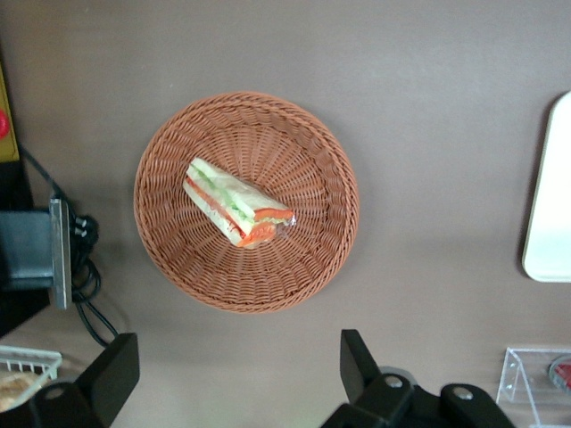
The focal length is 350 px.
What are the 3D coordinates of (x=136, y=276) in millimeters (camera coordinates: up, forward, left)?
(-91, 536, 236)

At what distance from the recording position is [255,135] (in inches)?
18.26

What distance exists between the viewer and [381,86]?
45.5 cm

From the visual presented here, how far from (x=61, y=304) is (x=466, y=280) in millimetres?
572

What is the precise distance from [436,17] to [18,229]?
590 millimetres

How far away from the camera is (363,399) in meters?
0.096

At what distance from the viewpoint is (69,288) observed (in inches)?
18.18

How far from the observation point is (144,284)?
53.9 cm

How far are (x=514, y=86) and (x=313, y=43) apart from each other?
268 mm

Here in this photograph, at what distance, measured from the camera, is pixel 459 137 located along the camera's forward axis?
1.531ft

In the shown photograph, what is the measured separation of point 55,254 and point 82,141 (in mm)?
164

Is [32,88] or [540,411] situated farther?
[540,411]

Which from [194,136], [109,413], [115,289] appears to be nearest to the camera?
[109,413]

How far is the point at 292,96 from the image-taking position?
18.24 inches

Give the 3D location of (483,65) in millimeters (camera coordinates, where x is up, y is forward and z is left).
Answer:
(198, 444, -252)

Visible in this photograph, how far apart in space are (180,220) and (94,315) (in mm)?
227

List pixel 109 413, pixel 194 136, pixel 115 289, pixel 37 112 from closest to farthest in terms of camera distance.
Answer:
pixel 109 413, pixel 194 136, pixel 37 112, pixel 115 289

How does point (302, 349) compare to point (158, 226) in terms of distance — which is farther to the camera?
point (302, 349)

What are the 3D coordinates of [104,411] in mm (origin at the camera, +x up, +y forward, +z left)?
(-64, 113, 60)

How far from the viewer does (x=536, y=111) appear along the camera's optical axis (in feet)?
1.489

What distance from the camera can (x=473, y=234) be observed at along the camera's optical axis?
49.8cm

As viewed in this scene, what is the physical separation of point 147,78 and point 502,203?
1.710 feet

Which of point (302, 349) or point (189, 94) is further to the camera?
point (302, 349)
